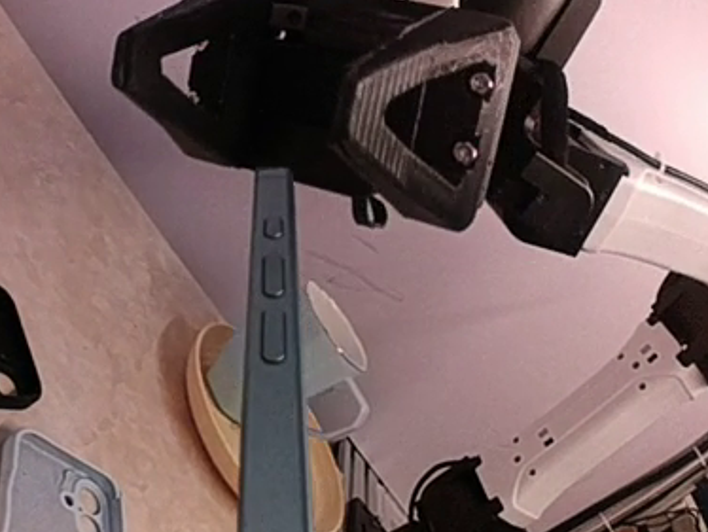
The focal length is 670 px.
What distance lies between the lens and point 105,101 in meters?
0.679

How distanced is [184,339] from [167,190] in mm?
215

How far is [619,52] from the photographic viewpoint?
664 millimetres

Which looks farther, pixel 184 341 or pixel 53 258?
pixel 184 341

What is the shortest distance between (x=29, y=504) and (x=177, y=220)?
0.457m

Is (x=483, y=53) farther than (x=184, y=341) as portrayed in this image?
No

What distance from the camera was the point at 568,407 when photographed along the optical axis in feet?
1.759

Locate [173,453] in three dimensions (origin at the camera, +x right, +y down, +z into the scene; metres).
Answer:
(-0.119, 0.126, 0.423)

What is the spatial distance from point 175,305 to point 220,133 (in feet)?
1.252

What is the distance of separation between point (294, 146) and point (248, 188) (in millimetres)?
480

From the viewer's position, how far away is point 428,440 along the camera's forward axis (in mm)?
769

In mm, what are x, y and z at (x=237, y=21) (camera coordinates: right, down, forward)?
(-35, -76, 197)

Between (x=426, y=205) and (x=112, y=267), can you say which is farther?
(x=112, y=267)

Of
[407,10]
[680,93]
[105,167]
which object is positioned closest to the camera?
[407,10]

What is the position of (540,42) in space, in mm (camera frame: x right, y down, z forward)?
(85, -98, 280)

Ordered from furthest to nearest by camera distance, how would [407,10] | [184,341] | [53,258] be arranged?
[184,341] > [53,258] > [407,10]

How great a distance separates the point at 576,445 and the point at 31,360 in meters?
0.417

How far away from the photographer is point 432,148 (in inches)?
8.08

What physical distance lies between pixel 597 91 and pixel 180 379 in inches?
20.20

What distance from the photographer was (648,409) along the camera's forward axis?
0.494 meters

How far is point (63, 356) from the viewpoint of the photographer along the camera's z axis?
1.227 feet

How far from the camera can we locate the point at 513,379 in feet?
2.448

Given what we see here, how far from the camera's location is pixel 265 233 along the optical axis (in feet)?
0.378
